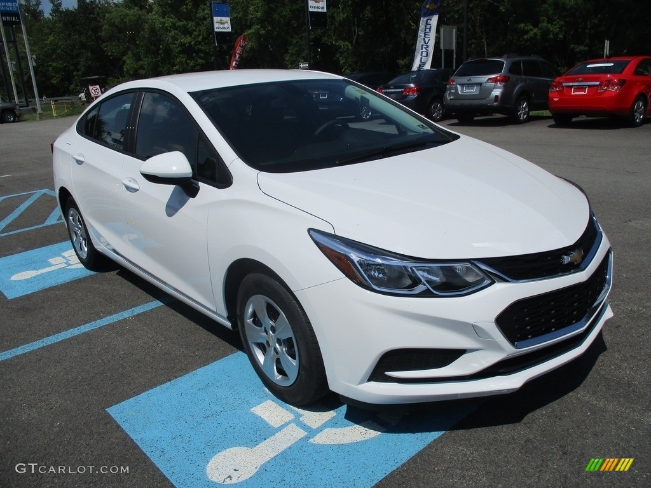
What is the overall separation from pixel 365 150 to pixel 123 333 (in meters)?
2.14

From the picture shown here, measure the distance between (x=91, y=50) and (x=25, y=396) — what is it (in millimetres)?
84960

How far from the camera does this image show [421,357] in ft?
8.55

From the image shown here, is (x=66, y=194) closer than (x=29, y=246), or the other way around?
(x=66, y=194)

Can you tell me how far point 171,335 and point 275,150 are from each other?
1547mm

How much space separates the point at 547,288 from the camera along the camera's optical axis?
2621 millimetres

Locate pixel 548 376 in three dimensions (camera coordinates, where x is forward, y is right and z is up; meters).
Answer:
(3.28, 1.23, -0.73)

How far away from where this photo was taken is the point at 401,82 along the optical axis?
57.5ft

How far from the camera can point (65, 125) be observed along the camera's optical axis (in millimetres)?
27406

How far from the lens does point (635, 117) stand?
13805mm

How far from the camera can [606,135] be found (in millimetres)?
12867

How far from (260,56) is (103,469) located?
46.4m

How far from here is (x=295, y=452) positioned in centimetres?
282

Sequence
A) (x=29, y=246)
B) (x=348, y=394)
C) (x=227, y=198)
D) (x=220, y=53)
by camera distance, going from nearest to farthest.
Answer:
(x=348, y=394) < (x=227, y=198) < (x=29, y=246) < (x=220, y=53)

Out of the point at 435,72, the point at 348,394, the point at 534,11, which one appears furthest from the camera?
the point at 534,11

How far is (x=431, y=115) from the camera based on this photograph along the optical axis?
58.2 feet

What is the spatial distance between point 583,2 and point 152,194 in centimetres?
2548

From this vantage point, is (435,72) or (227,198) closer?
(227,198)

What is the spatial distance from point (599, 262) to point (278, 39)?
4491cm

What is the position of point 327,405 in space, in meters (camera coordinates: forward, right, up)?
(3.17, 0.01, -0.86)

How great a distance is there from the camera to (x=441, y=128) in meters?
4.42

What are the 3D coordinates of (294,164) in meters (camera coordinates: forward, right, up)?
(3.36, -0.17, 0.45)

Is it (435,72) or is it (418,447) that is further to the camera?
(435,72)
